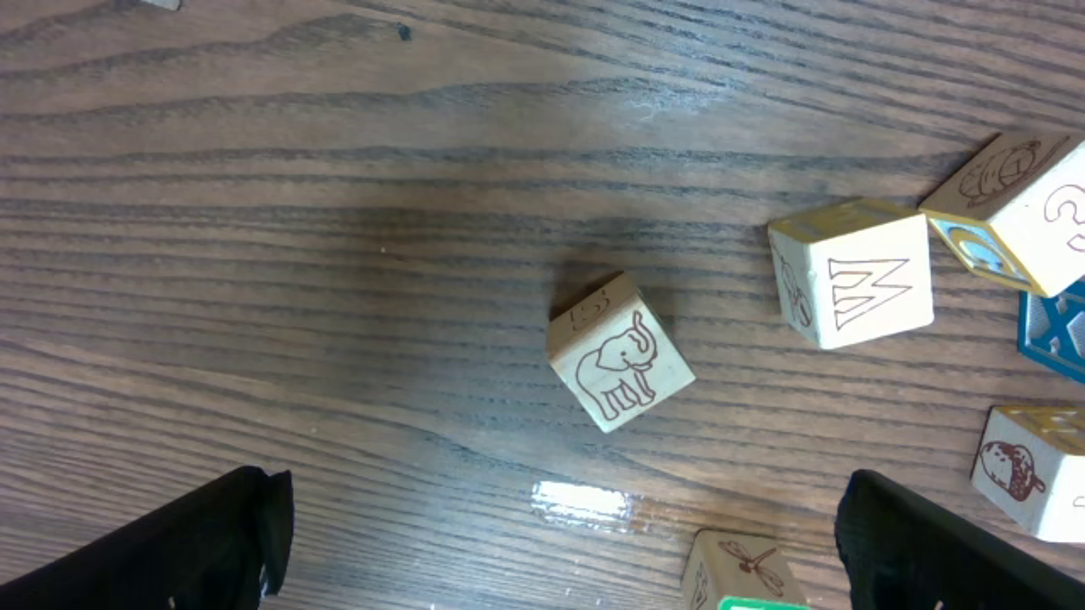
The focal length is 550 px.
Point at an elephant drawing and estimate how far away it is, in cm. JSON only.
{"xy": [612, 366], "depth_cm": 15.0}
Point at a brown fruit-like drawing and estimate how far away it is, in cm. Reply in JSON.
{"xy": [1007, 460], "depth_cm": 17.7}
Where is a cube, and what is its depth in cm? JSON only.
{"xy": [850, 246], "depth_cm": 14.0}
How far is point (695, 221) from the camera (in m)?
0.17
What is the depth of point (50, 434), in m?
0.19
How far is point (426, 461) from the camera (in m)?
0.20
